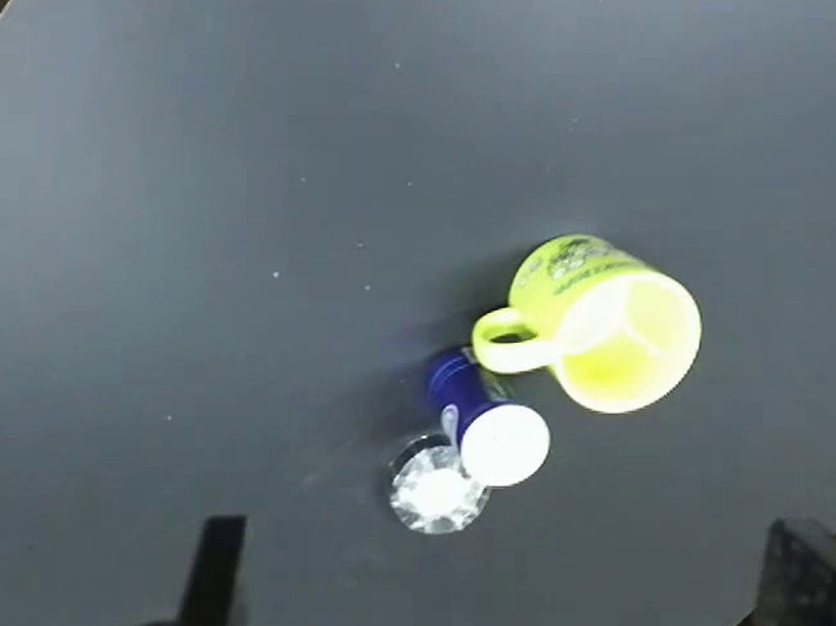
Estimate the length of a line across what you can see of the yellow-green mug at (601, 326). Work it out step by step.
Real size ≈ 12.0 cm
Endpoints: (510, 290), (692, 362)
Size in the image = √((692 - 510)² + (362 - 290)²) = 196 px
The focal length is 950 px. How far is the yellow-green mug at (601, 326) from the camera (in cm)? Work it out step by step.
Distance from the camera = focal length × real size / size in the image = 950 × 12.0 / 196 = 58.2 cm
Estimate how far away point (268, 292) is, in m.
0.611
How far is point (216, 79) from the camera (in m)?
0.551
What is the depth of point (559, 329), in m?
0.547
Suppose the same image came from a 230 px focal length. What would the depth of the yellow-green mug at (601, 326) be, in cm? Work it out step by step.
Distance from the camera = focal length × real size / size in the image = 230 × 12.0 / 196 = 14.1 cm
